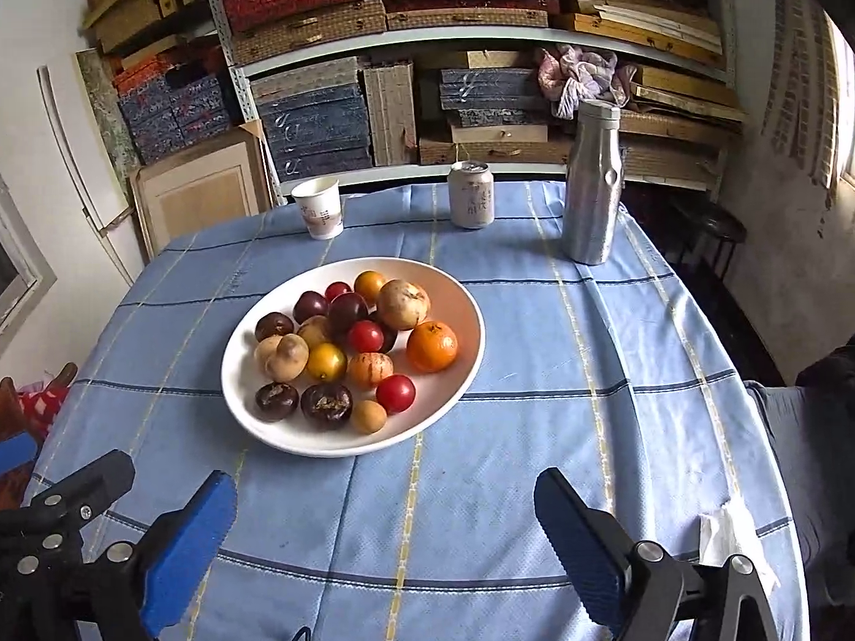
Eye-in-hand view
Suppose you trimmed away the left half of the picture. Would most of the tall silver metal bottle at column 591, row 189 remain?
Yes

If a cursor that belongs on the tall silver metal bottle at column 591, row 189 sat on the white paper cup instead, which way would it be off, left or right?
Left

